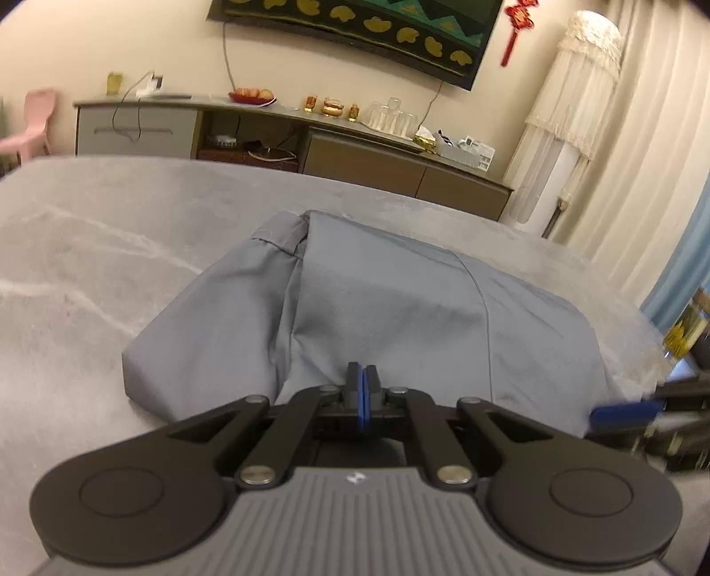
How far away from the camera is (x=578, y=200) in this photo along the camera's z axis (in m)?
1.66

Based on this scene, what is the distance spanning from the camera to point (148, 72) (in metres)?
1.10

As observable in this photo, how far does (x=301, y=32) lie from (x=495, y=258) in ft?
4.83

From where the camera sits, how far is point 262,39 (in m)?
1.18

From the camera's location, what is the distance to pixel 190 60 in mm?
1143

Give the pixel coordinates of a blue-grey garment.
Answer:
[400,301]

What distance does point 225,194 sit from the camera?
0.34 metres

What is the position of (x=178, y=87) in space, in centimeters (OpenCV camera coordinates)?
(-90.8, -107.7, 121.6)

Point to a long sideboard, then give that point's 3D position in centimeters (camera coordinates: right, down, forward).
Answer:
(355, 146), at (-1.4, -67.9, 133.6)

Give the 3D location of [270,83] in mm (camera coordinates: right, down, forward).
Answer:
(-438, -1093, 1343)

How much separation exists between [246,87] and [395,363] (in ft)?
5.61

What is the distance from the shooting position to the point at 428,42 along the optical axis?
1.27 metres

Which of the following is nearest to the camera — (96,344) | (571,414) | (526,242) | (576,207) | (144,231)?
(96,344)

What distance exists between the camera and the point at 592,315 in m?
0.40

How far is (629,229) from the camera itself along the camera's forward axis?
137.0cm

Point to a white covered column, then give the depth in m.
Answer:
[573, 111], 1.298 m

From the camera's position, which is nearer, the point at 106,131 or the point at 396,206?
the point at 396,206

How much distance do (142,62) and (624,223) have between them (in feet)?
8.96

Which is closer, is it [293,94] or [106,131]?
[106,131]

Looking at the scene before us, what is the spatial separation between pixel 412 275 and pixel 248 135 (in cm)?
154.5
